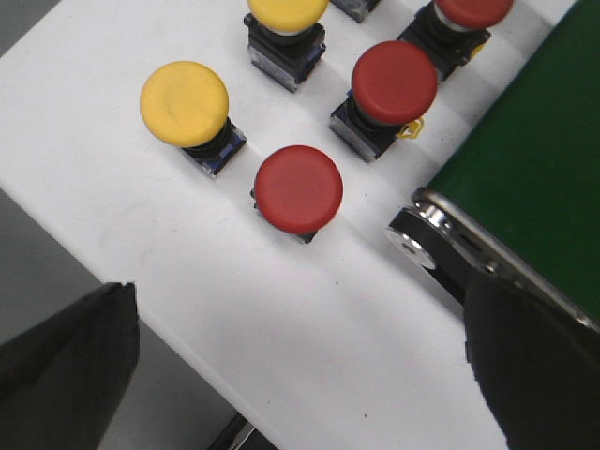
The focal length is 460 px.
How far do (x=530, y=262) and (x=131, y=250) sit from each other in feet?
0.666

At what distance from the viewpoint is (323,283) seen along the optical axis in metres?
0.262

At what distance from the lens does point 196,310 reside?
0.257 m

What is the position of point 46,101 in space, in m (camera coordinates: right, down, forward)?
(-0.148, -0.060, 0.271)

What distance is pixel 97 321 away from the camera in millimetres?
81

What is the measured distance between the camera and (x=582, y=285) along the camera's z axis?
0.197m

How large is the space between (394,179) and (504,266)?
0.087 m

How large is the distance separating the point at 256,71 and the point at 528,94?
0.150 metres

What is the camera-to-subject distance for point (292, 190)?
0.637 ft

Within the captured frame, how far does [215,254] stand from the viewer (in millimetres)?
262

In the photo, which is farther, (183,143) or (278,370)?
(278,370)

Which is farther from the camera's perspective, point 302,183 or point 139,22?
point 139,22

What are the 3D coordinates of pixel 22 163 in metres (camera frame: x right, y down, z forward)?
(-0.159, -0.023, 0.265)

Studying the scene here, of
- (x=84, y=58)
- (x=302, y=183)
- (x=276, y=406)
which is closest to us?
(x=302, y=183)

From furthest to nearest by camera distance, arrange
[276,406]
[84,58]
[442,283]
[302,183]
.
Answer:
[84,58]
[276,406]
[442,283]
[302,183]

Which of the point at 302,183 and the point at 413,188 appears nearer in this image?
the point at 302,183

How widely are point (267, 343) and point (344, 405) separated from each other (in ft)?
0.175

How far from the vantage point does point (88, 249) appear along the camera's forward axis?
26.0 cm

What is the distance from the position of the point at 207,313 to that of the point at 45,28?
19.5 centimetres

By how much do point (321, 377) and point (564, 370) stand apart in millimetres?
198

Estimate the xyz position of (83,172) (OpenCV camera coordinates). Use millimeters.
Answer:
(-124, -18, 266)

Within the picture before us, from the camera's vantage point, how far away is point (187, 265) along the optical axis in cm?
26.0

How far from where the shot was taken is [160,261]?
0.853 ft
